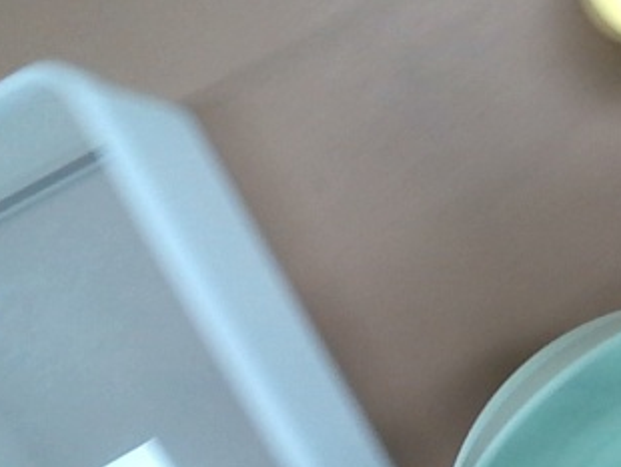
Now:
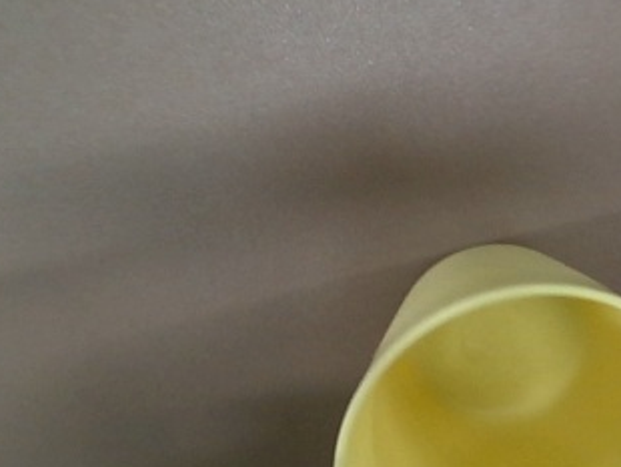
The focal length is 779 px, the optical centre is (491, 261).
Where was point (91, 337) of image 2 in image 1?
[390, 33]
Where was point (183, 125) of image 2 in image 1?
out of view
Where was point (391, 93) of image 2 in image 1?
out of view
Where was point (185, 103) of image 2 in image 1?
out of view
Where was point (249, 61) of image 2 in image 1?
out of view
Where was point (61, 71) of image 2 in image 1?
out of view
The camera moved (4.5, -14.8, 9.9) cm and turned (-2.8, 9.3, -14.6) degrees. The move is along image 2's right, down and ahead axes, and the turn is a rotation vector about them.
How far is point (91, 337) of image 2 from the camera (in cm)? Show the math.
Match in image 1: (390, 33)
Lens distortion: small
With the camera's turn undone = (390, 33) rotated by (2.8, -9.3, 14.6) degrees = (326, -51)
Disparity in y = -51 - 337 = -388 px
Pixels from centre = -51 - 261 = -312 px
Depth = (focal length * move down - pixels from centre * move ahead) / disparity = (779 * (-14.8) - (-312) * 9.9) / (-388) = (-11529.2 - (-3088.8)) / (-388) = -8440.4 / (-388) = 21.8 cm
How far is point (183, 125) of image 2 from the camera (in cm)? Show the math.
Match in image 1: out of view, so can't triangulate
Depth ≈ 20.4 cm
